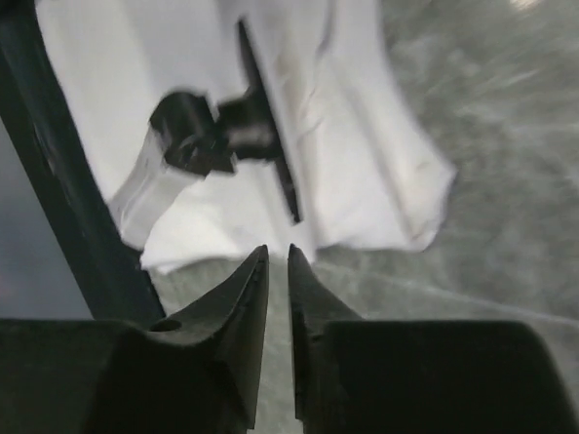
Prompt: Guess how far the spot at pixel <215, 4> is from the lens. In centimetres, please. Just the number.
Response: 21.9

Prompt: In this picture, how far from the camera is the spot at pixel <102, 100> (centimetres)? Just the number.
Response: 26.8

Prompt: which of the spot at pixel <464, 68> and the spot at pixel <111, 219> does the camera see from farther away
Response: spot at pixel <111, 219>

